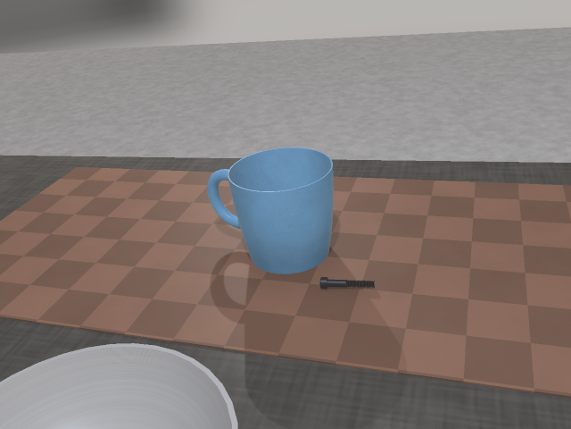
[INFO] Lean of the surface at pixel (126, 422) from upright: 57°
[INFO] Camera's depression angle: 29°
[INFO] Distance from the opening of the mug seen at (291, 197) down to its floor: 7.7 cm
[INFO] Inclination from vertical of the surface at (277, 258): 9°
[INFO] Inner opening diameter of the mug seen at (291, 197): 8.4 cm
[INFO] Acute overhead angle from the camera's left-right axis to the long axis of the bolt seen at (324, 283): 11°
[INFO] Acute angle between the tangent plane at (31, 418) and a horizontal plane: 49°
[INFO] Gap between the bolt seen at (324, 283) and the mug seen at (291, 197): 2.3 cm
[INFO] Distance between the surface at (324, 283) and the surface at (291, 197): 7.3 cm
